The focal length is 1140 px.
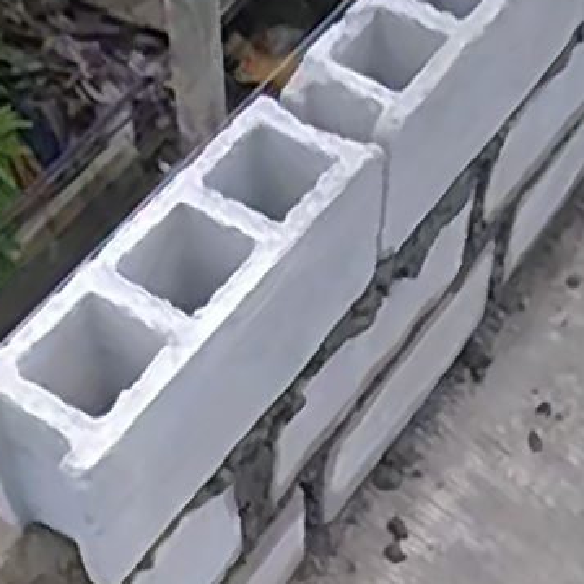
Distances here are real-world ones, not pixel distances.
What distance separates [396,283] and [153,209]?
31.5 cm

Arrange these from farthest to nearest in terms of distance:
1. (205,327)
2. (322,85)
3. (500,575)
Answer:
(500,575) → (322,85) → (205,327)

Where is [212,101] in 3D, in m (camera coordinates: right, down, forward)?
(-0.074, -0.177, 1.078)

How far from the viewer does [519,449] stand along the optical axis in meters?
1.465

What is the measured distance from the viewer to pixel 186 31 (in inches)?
40.58

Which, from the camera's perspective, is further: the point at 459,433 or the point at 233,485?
the point at 459,433

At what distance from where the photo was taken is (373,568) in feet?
4.493

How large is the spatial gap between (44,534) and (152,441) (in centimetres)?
18.0

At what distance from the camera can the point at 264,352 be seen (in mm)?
930

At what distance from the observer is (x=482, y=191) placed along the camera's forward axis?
1.287 meters

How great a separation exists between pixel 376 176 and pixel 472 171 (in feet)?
0.905

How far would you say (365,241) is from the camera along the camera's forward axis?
1.028 meters

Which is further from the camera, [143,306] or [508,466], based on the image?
[508,466]

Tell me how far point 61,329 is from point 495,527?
29.63 inches

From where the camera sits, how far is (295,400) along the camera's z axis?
1035 mm

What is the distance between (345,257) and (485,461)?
56.0cm

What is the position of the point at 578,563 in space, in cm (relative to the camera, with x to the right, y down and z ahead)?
(35.1, 33.3, 137.6)

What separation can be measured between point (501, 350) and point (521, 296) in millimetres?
97

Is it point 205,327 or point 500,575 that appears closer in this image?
point 205,327

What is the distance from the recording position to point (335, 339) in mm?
1057

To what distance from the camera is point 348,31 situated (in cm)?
102.7

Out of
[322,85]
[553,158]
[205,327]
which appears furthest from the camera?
[553,158]

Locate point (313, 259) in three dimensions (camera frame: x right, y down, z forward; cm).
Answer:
(1.7, -2.6, 92.8)
